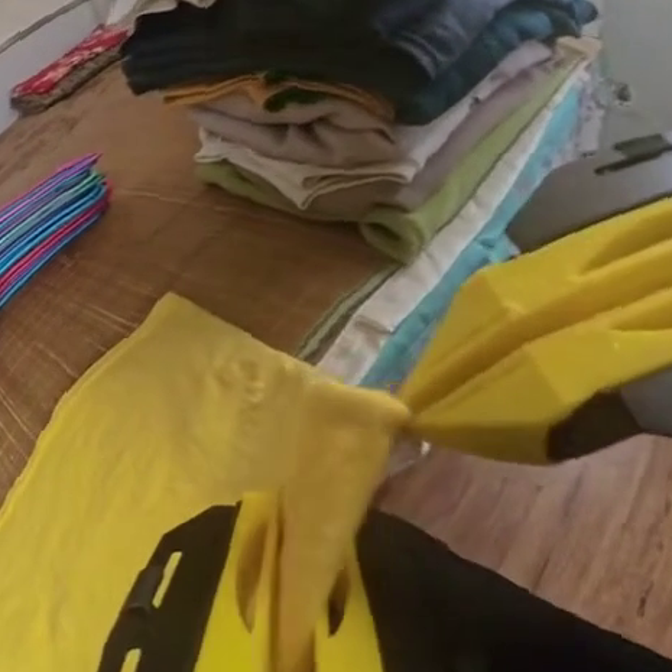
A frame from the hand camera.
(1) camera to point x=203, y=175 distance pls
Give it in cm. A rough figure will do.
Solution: 51 cm
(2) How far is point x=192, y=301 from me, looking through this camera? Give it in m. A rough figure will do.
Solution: 0.39 m
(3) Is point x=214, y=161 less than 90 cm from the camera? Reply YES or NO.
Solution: YES
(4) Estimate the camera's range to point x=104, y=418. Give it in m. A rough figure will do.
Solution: 0.30 m
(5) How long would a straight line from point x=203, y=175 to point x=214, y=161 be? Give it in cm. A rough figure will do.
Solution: 4 cm
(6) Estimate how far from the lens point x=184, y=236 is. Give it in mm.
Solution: 465 mm
